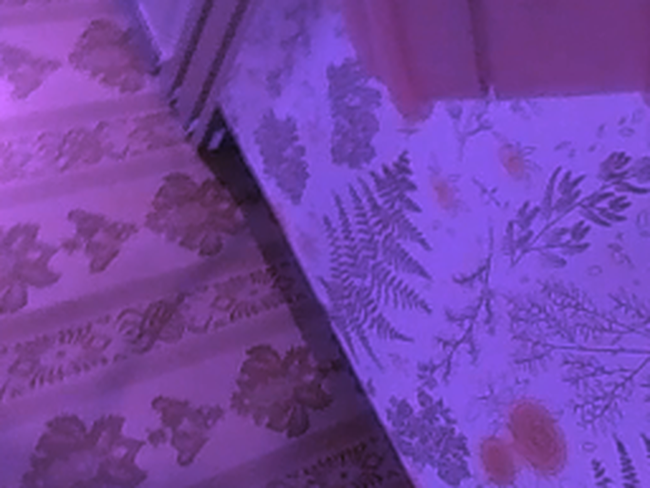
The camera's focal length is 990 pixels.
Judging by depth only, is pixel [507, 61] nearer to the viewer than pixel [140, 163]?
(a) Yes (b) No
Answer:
a
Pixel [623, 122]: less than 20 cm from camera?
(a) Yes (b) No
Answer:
b
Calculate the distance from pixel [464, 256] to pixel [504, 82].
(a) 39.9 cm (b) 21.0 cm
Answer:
a
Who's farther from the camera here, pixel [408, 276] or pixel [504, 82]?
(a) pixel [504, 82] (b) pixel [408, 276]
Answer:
b
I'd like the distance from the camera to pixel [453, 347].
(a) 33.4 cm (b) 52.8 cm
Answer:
b
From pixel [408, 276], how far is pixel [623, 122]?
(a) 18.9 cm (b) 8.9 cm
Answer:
a
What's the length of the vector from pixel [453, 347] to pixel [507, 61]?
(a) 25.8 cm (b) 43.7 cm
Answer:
b
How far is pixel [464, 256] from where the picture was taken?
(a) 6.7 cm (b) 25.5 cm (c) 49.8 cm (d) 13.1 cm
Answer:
c
